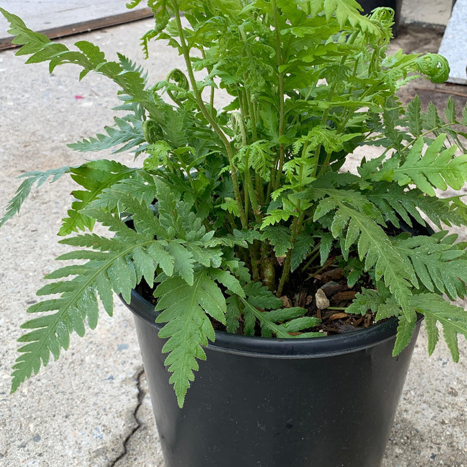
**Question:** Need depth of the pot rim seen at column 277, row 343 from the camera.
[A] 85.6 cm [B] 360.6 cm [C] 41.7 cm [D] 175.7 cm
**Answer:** [A]

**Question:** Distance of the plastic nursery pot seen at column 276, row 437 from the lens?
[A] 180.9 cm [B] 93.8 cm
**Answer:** [B]

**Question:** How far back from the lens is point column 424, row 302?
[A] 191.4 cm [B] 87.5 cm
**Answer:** [B]

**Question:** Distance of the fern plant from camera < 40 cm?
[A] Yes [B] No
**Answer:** [B]

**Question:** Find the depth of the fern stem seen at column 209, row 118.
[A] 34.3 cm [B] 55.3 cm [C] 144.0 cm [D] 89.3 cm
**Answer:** [D]

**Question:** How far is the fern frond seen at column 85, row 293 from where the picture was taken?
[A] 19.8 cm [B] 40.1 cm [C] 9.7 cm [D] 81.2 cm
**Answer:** [D]

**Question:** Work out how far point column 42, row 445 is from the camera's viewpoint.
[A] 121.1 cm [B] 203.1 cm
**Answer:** [A]

